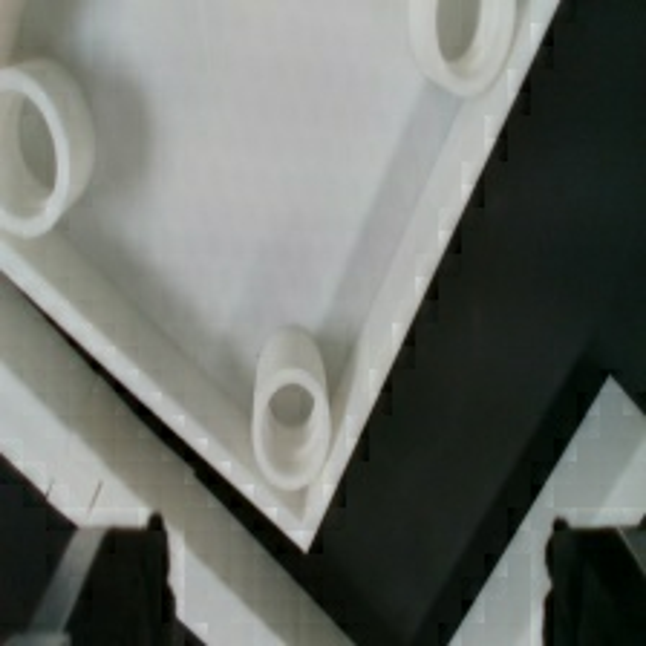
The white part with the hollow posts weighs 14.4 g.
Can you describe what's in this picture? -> A white tray-like part with a raised rim and hollow round posts sits over a dark surface, with other pale pieces nearby and dark gripper fingers at the bottom edge.
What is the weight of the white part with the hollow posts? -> 14.4 g
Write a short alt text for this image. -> Close view of a white rimmed part with hollow cylindrical posts, above a black surface.
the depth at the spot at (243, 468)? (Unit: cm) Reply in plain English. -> Along the camera's viewing axis, the spot at (243, 468) is 17.9 cm out.
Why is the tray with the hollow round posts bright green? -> It isn't green; it's white.
